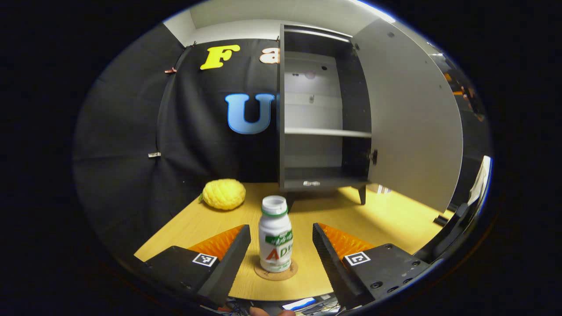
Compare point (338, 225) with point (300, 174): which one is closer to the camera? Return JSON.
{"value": "point (338, 225)"}

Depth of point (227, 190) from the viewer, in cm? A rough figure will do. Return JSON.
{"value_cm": 50}

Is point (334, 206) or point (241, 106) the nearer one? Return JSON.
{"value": "point (334, 206)"}

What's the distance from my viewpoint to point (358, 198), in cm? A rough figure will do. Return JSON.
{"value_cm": 58}

